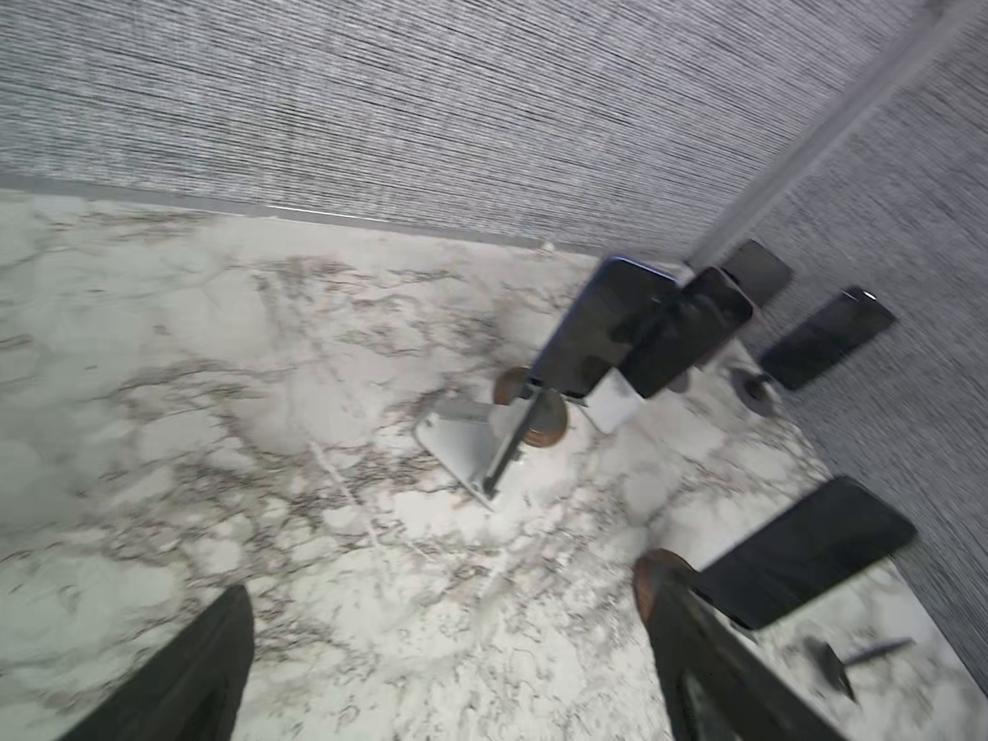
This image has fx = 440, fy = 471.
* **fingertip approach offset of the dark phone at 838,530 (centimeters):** 17.0
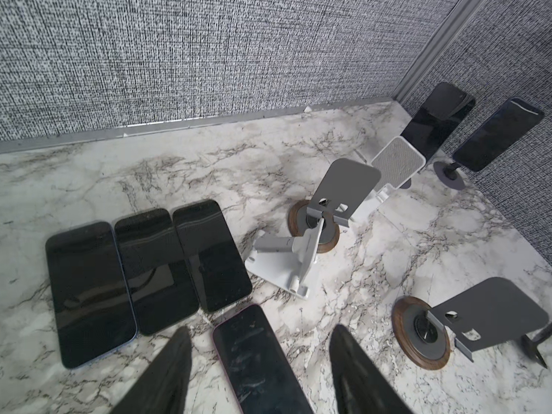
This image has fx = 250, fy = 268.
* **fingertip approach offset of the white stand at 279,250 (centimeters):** 20.1
